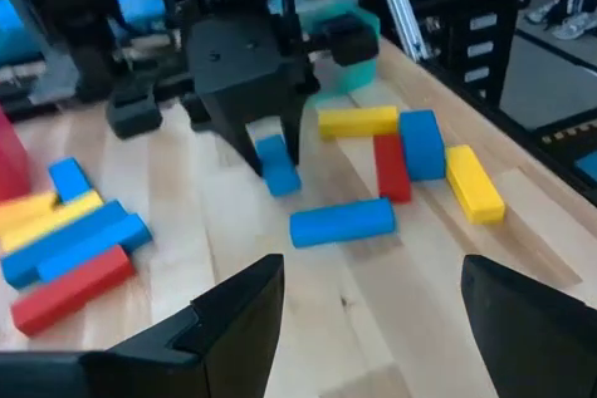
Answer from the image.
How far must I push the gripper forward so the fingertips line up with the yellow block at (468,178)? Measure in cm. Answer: 20.0 cm
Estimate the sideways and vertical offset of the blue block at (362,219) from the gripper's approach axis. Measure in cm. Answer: right 0.6 cm; down 5.5 cm
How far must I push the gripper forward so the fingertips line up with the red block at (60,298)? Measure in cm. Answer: 13.3 cm
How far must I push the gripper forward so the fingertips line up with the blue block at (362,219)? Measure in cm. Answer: 17.4 cm
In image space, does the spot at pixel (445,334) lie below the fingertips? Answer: yes
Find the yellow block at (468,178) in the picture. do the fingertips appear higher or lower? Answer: lower
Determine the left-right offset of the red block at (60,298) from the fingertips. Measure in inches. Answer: left 7.7 in
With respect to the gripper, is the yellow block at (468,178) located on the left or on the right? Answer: right
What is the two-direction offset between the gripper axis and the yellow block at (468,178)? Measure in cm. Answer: right 8.7 cm; down 3.2 cm
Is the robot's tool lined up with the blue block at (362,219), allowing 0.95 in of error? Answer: no
